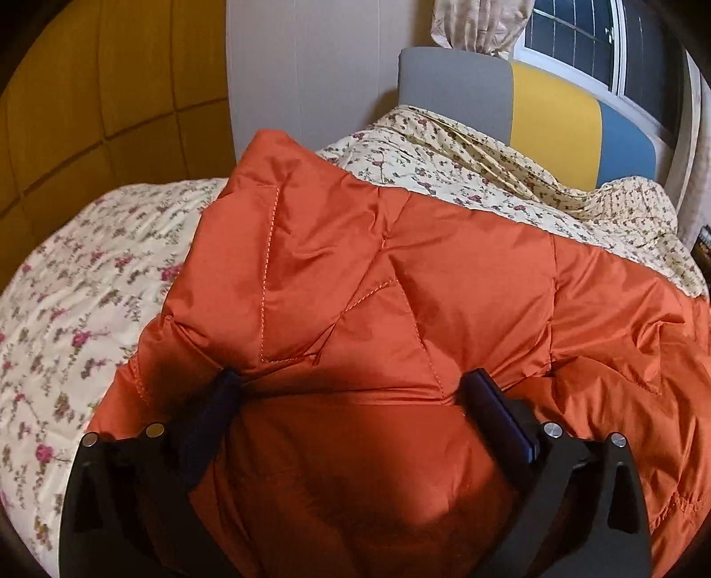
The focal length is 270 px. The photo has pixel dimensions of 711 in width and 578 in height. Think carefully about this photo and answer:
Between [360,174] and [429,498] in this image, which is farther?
[360,174]

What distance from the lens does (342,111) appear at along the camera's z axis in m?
1.053

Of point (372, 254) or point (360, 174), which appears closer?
point (372, 254)

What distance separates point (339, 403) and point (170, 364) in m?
0.063

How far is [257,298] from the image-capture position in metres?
0.096

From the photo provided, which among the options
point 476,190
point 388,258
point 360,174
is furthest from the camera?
point 476,190

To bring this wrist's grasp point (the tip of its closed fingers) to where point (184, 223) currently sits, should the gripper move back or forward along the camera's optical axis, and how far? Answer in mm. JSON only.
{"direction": "forward", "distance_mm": 134}

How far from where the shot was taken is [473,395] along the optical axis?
90 mm

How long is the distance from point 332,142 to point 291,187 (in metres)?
1.283

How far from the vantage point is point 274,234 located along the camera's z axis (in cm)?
10.2

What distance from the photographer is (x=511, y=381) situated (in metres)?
0.101

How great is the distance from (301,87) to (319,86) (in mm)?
97

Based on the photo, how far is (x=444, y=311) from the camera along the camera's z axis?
100 mm

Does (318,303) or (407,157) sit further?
(407,157)

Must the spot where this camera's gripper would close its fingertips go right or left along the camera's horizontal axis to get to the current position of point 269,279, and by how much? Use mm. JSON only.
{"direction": "left", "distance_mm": 32}

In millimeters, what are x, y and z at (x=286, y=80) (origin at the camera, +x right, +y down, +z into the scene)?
(-329, -1047, 989)

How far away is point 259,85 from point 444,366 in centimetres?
152.7

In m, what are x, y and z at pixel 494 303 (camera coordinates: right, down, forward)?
(0.056, 0.002, 0.101)

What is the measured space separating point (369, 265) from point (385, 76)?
1227 mm

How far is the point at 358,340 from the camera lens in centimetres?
9.5

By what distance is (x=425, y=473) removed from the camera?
66mm

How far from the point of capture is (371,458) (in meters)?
0.071

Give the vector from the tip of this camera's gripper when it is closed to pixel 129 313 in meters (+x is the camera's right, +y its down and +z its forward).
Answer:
(-0.186, -0.022, 0.039)

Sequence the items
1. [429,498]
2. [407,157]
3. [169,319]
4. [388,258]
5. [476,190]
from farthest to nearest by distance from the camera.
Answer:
[407,157] > [476,190] > [388,258] > [169,319] > [429,498]

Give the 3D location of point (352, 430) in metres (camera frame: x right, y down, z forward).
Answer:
(-0.001, 0.042, 0.080)

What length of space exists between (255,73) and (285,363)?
1.532 metres

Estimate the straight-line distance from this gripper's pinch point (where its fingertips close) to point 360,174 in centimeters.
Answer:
39.5
